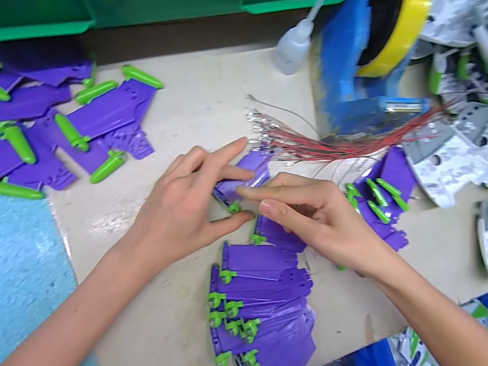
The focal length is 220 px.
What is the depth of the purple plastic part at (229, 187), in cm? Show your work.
Edges: (270, 151), (221, 204)
True span ≈ 8.6 cm
Apparent span = √((270 - 221)² + (204 - 151)²) = 72 px
Depth = focal length × true span / apparent span = 220 × 8.6 / 72 = 26.3 cm
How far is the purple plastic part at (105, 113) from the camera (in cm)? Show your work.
Edges: (78, 132), (153, 87)
True span ≈ 9.4 cm
Apparent span = √((153 - 78)² + (132 - 87)²) = 87 px
Depth = focal length × true span / apparent span = 220 × 9.4 / 87 = 23.8 cm
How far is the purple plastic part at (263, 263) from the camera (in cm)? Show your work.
Edges: (221, 261), (297, 266)
True span ≈ 8.6 cm
Apparent span = √((297 - 221)² + (266 - 261)²) = 76 px
Depth = focal length × true span / apparent span = 220 × 8.6 / 76 = 24.9 cm
